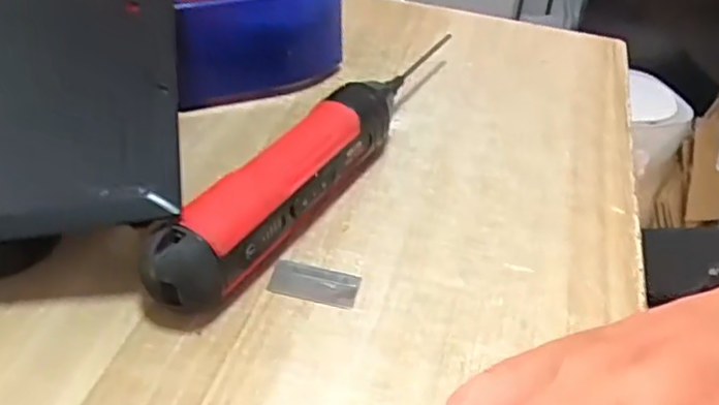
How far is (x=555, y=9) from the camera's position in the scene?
146.9 centimetres

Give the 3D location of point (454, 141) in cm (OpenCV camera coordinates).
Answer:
(5.5, -3.6, 40.4)

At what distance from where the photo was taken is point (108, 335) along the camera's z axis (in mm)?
277

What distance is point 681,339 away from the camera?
0.601ft

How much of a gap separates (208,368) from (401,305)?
86 millimetres

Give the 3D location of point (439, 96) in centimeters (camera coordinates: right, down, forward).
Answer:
(5.1, -6.7, 43.9)

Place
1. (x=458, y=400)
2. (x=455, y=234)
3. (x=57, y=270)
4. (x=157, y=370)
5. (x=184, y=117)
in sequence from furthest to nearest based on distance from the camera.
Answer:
(x=184, y=117) > (x=455, y=234) > (x=57, y=270) > (x=157, y=370) > (x=458, y=400)

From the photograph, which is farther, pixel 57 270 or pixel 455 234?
pixel 455 234

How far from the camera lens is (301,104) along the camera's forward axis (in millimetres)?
418

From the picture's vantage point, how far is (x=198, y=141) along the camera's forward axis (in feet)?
1.256

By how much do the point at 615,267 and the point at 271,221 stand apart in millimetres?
164

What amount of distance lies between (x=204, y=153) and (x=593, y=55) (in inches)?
11.60

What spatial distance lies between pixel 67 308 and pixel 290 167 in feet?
0.361

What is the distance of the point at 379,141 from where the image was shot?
0.376 m

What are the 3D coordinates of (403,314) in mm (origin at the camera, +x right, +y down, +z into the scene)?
(19, 48, 297)

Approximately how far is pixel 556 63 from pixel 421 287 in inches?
10.00

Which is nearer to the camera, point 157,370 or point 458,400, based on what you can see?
point 458,400

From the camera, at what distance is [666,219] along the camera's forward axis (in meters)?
1.289

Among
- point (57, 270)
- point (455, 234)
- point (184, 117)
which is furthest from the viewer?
point (184, 117)

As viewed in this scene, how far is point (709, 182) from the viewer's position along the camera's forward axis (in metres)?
1.332

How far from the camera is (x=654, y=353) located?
0.601ft

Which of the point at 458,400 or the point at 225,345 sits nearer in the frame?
the point at 458,400

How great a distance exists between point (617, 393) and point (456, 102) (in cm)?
28.1
